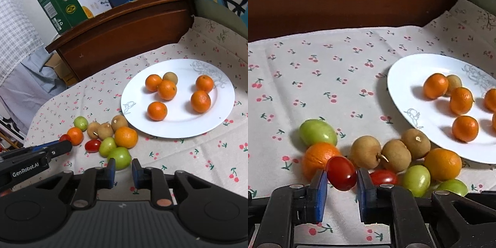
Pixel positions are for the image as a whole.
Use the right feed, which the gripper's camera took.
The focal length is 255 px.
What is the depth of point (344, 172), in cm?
14.9
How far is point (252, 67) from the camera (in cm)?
31.1
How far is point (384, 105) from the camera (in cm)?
29.1
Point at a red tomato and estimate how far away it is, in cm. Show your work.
Position in the image: (341, 172)
Edge pixels: (337, 156), (345, 191)
Size in pixels = sqrt((345 - 337)**2 + (191 - 156)**2) = 36 px
Physical size ~ 2.2 cm
Distance = focal length * physical size / size in pixels = 255 * 2.2 / 36 = 15.6 cm
